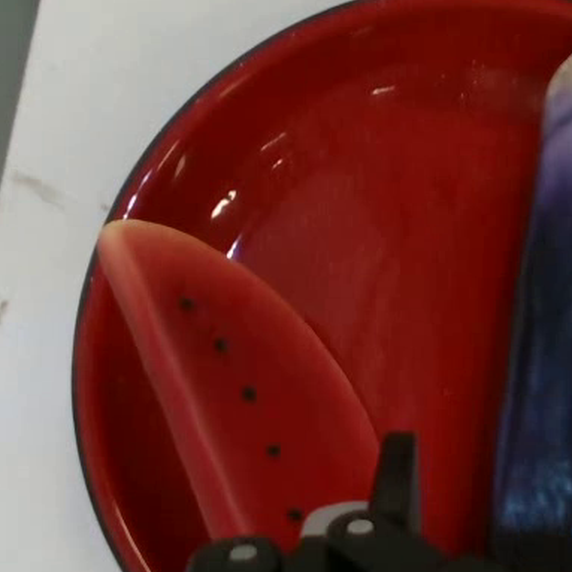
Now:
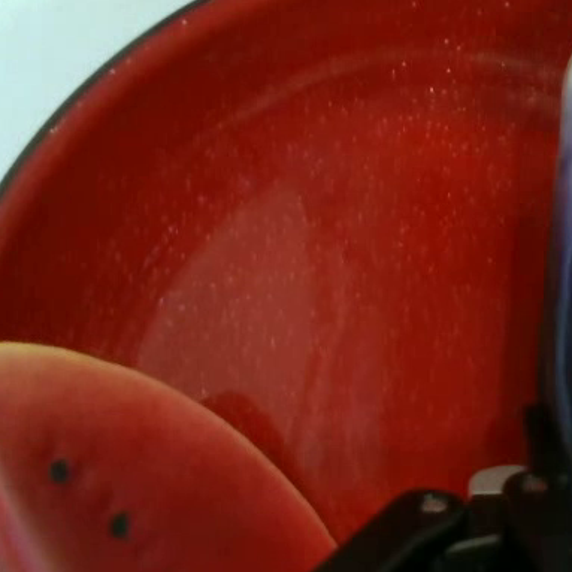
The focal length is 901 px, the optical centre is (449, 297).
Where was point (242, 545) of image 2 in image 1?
[296, 382]
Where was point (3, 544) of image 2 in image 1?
[149, 337]
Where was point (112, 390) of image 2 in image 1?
[221, 268]
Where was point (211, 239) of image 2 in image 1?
[295, 191]
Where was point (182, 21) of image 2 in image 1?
[292, 34]
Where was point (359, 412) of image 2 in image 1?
[387, 321]
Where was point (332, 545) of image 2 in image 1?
[358, 406]
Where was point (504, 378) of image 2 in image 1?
[494, 304]
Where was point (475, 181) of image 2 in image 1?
[488, 163]
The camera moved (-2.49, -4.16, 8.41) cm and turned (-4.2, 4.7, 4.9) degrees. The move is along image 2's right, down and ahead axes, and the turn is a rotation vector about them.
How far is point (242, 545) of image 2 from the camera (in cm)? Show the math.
Same point in image 1: (296, 382)
Lens distortion: small
With the camera's turn undone = (296, 382) rotated by (4.2, -4.7, -4.9) degrees = (225, 333)
Parallax in y = 333 - 545 = -212 px
Pixels from centre = 333 - 297 = 36 px
Depth = (focal length * move down - pixels from centre * move ahead) / parallax = (901 * (-4.16) - 36 * 8.41) / (-212) = (-3748.16 - 302.76) / (-212) = -4050.92 / (-212) = 19.1 cm
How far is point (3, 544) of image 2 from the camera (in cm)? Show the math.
Same point in image 1: (149, 337)
Lens distortion: too large to triangulate
Depth ≈ 15.7 cm
